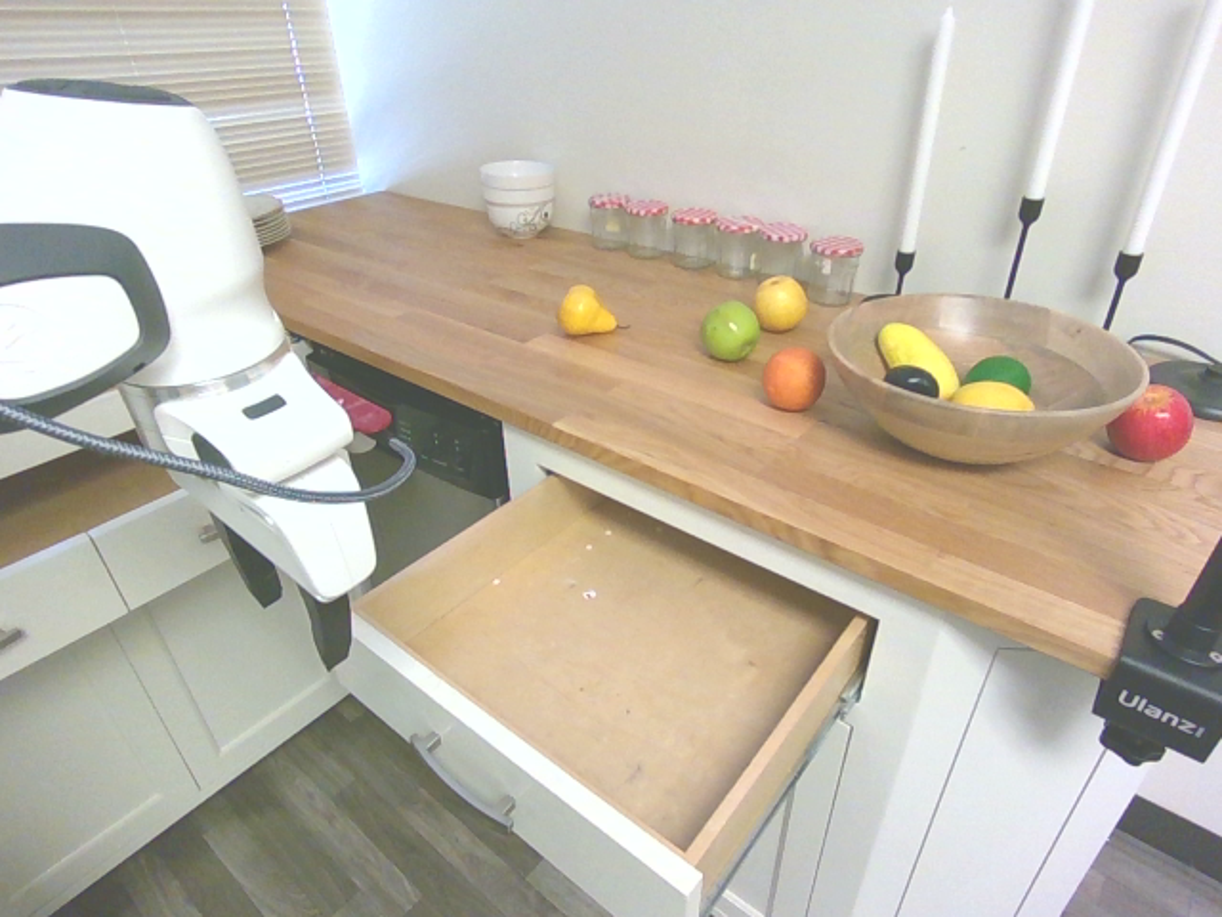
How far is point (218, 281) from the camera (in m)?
0.362
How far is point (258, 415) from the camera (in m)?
0.382
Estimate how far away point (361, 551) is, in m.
0.416
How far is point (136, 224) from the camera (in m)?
0.329
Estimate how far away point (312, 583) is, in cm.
40.6
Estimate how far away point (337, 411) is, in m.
0.397
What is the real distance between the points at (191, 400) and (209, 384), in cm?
1.2
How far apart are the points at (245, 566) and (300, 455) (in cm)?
18.9
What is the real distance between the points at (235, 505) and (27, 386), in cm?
15.0
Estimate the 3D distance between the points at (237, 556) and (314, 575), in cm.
16.1
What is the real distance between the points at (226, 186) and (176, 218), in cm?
3.3
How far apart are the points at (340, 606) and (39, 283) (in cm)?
25.2
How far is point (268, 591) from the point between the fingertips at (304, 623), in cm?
4.2
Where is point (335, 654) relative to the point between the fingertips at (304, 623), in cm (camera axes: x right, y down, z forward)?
3.4, 1.4, -3.1
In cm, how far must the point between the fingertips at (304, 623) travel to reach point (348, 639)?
5.0
